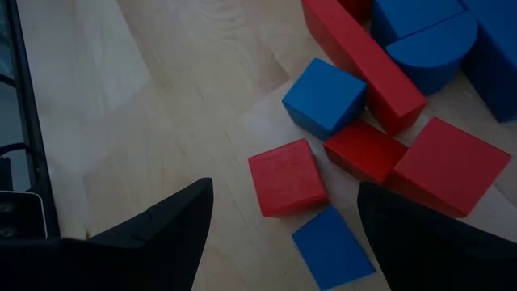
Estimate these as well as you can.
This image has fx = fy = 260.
> I need to line up with the red square block near (449, 166). How far sideways? Answer in inches.
2.5 inches to the right.
> Operator question: is the blue block near (331, 250) on the right of the gripper?
Yes.
